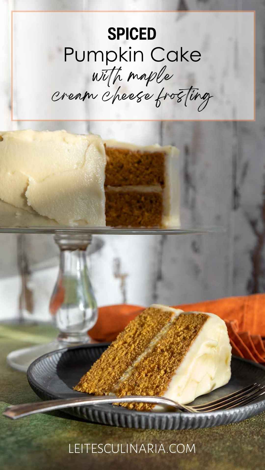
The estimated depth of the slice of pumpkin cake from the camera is 56 cm.
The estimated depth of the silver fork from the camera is 51 cm.
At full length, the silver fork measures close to 18 cm.
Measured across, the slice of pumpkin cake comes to 8 cm.
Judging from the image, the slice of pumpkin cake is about 13 cm long.
